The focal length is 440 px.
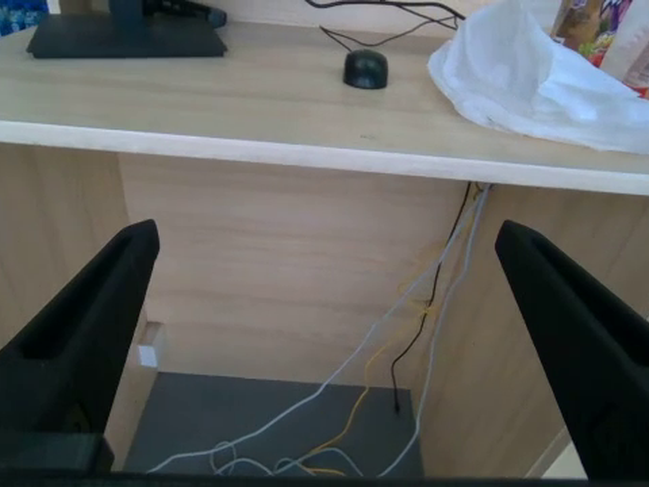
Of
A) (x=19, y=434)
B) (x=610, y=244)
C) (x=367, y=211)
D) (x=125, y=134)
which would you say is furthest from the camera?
(x=367, y=211)

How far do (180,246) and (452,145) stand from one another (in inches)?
28.51

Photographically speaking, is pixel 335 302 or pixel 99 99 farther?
pixel 335 302

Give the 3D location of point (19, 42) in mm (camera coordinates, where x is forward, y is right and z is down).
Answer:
(518, -375, -247)

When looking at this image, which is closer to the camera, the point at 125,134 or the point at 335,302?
the point at 125,134

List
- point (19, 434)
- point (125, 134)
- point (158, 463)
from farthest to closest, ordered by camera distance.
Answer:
1. point (158, 463)
2. point (125, 134)
3. point (19, 434)

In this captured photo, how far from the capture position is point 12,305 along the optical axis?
2.004 feet

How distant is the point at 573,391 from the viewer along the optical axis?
3.90 inches

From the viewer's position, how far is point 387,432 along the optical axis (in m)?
1.149

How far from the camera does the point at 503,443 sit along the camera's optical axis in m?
0.762

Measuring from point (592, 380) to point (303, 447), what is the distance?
3.695ft

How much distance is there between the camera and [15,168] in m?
0.557

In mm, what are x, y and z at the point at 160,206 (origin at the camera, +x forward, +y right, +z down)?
(895, -343, -76)

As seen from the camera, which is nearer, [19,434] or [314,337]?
[19,434]

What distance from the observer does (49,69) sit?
1.466 feet

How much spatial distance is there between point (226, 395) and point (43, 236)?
70.3 cm

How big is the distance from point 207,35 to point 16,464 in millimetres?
571

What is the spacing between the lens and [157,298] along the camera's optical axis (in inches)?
41.71

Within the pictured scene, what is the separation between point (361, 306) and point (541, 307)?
0.967m

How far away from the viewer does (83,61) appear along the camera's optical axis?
0.477 metres

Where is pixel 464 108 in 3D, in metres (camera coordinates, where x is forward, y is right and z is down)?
(0.433, 0.132, -0.128)

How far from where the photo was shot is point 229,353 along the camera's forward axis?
1180 millimetres

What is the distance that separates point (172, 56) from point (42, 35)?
15.0 centimetres
